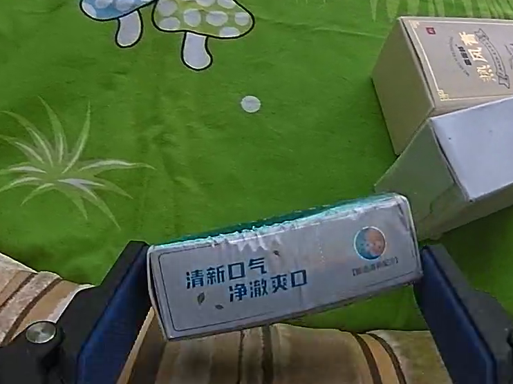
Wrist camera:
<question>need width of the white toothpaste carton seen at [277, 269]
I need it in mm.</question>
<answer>26 mm</answer>
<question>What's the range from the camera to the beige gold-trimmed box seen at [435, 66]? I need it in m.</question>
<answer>0.181 m</answer>
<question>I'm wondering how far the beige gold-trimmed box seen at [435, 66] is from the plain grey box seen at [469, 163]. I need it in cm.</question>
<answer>5.6 cm</answer>
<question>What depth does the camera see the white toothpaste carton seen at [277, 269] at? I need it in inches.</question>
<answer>4.0 in</answer>
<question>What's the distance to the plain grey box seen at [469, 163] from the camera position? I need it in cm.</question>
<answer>14.2 cm</answer>
